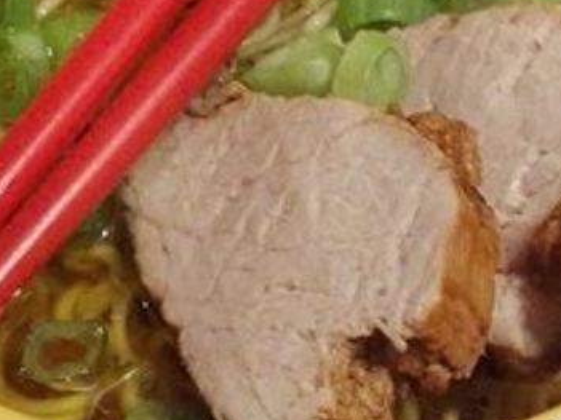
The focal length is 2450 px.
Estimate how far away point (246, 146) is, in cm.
31.3
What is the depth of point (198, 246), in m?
0.307
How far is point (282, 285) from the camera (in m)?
0.300
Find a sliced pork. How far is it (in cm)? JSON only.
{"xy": [315, 264], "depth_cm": 29.9}
